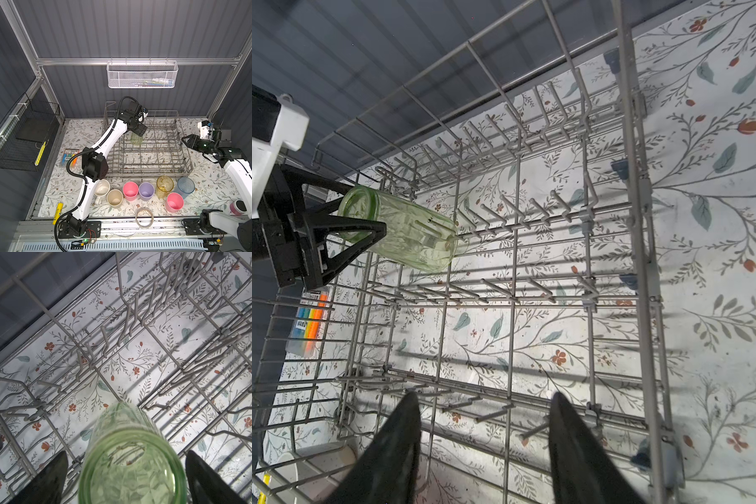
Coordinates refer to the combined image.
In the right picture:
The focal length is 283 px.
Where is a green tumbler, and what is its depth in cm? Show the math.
Position in the image: (401, 231)
Opposite edges: (339, 205), (455, 253)
Apparent span = √((455 - 339)² + (253 - 205)²) = 126 px
Real span ≈ 15.5 cm
Depth = focal length × real span / apparent span = 283 × 15.5 / 126 = 34.8 cm
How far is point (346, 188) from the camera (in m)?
0.33
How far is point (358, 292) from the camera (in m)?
0.59
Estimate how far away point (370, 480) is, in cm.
5.9
